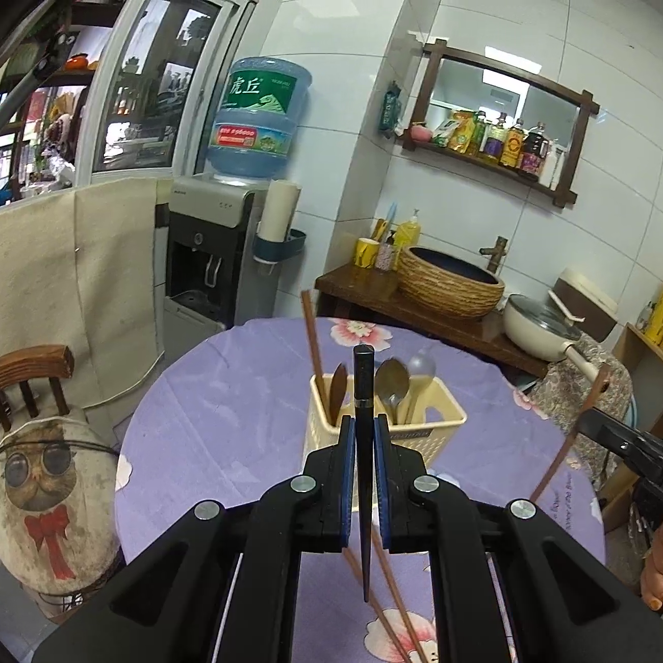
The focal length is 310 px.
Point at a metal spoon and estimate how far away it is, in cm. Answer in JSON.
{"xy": [392, 376], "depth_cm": 30.4}
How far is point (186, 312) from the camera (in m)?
0.913
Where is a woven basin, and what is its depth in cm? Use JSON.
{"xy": [447, 284], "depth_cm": 88.8}
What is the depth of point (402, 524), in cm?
6.9
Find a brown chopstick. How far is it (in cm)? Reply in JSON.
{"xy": [350, 560], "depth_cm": 27.1}
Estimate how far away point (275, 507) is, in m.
0.070
